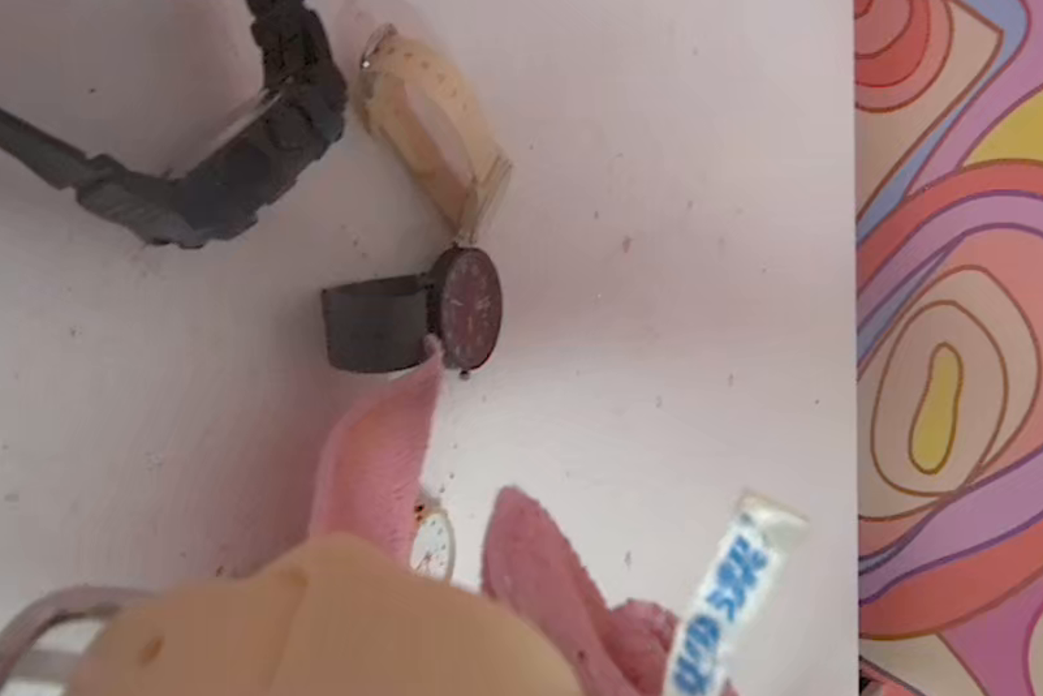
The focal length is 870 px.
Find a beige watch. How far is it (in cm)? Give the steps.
Pixel: (417, 102)
Endpoints: (368, 44), (497, 202)
Size in pixels = √((497 - 368)² + (202 - 44)²) = 204 px
Real size ≈ 6.4 cm
Depth = focal length × real size / size in pixels = 870 × 6.4 / 204 = 27.3 cm
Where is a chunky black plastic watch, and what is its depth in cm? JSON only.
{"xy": [182, 211], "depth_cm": 19.5}
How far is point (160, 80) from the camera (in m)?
0.228
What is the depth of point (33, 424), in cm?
20.2
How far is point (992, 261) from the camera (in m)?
0.653
